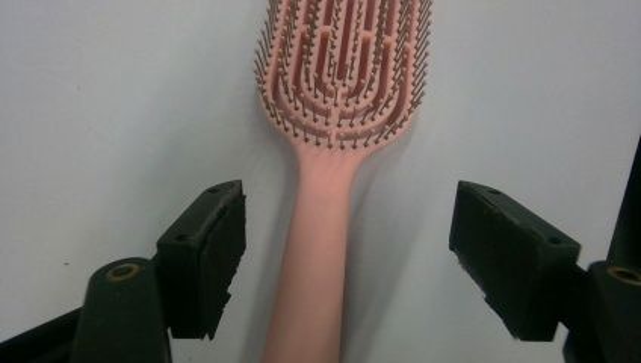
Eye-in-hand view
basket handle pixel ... no basket handle in this image
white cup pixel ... not visible
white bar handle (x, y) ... no white bar handle in this image
